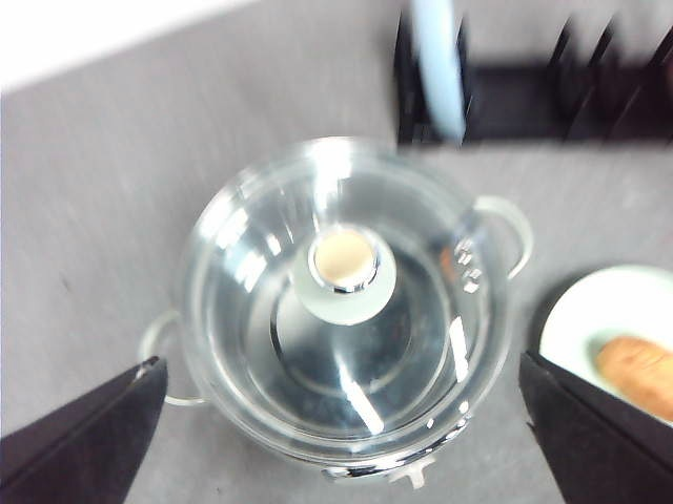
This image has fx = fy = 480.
depth of the lid at (253,273):
40.0 cm.
depth reading for the potato at (636,368):
42.6 cm.
camera-to-surface at (191,181) distance:
55.6 cm.
line length the lid at (253,273) to the surface at (24,76):
45.9 cm.
